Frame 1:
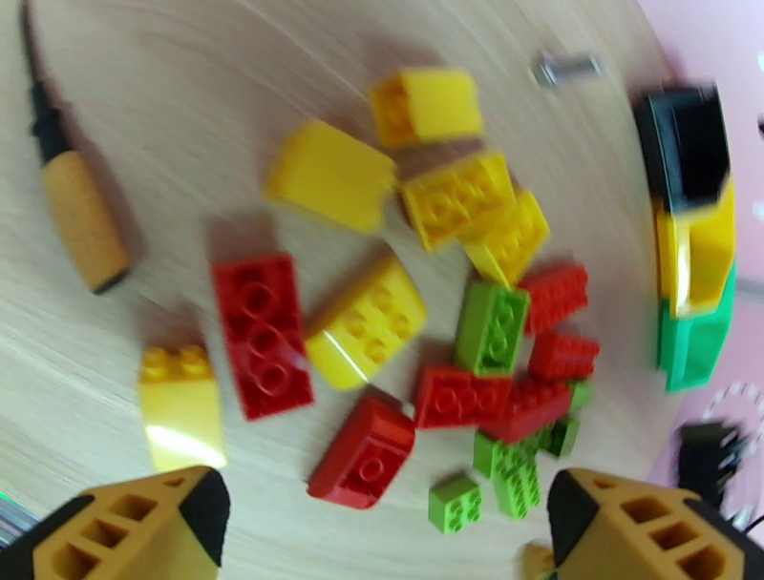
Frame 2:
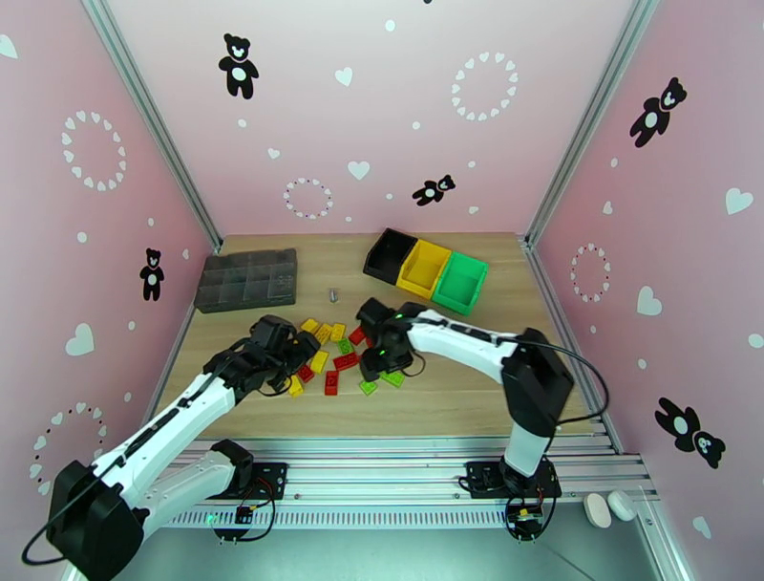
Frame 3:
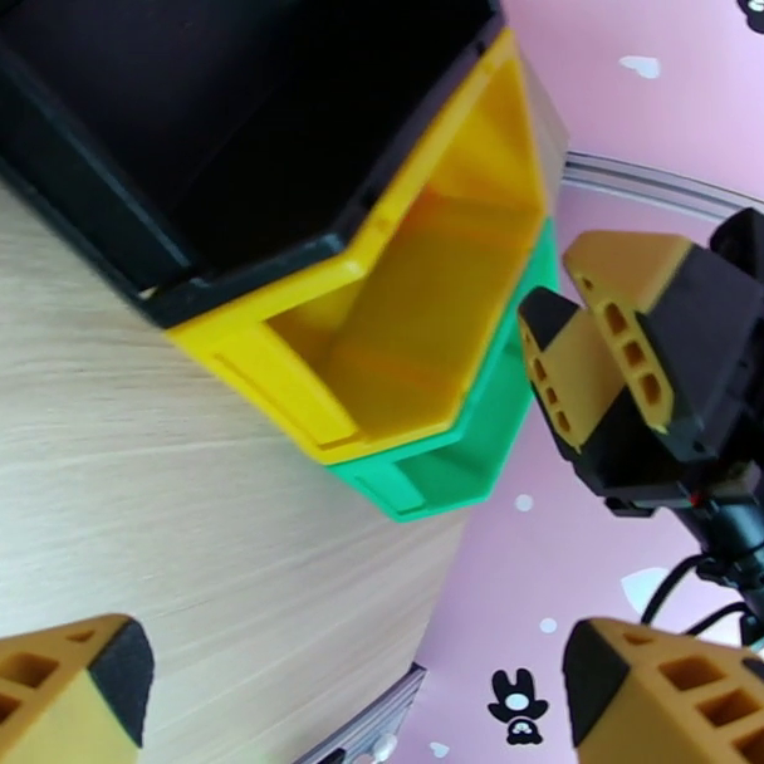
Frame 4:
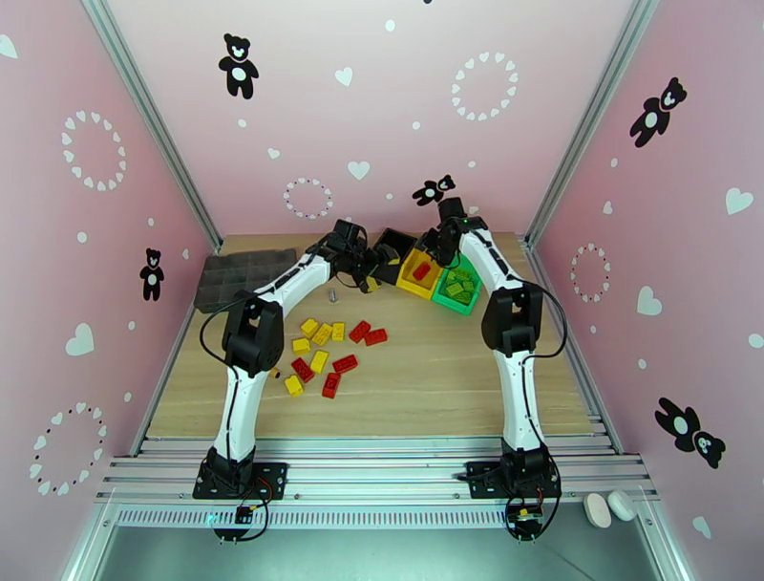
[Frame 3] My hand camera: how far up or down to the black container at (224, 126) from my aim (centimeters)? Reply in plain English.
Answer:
In the wrist view, the vertical jog that puts the tool tip in line with the black container at (224, 126) is 9.3 centimetres up.
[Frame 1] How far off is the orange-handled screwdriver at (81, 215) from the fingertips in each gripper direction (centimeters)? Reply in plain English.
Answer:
In gripper coordinates, the offset from the fingertips to the orange-handled screwdriver at (81, 215) is 10.9 centimetres to the left, 6.1 centimetres up and 5.1 centimetres forward.
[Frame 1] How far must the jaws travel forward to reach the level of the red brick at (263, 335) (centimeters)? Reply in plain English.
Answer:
The approach depth from the fingertips to the red brick at (263, 335) is about 7.1 centimetres.
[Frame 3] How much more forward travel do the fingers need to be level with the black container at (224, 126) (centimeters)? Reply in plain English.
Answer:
The axial distance from the jaws to the black container at (224, 126) is 14.7 centimetres.
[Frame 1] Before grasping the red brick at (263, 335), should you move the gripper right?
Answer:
no
